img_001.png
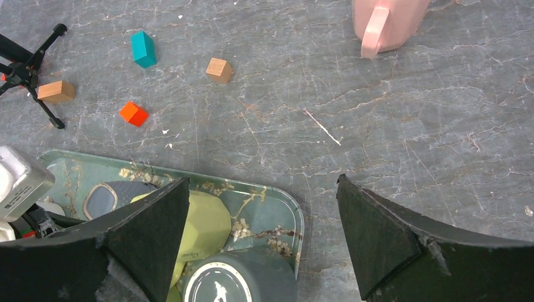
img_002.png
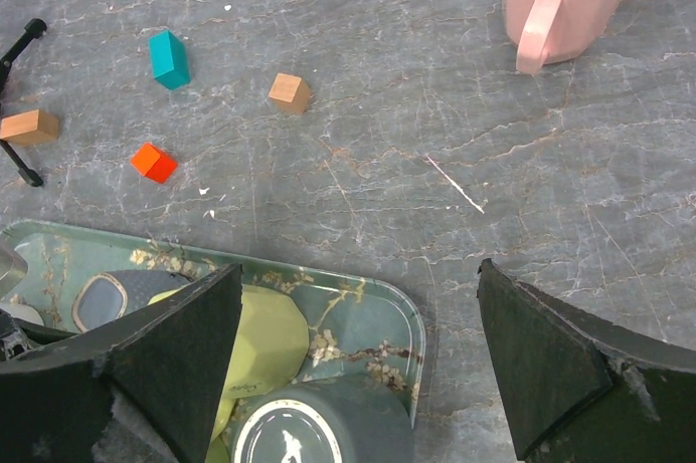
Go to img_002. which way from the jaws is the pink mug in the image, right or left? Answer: right
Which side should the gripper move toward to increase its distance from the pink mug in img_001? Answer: left
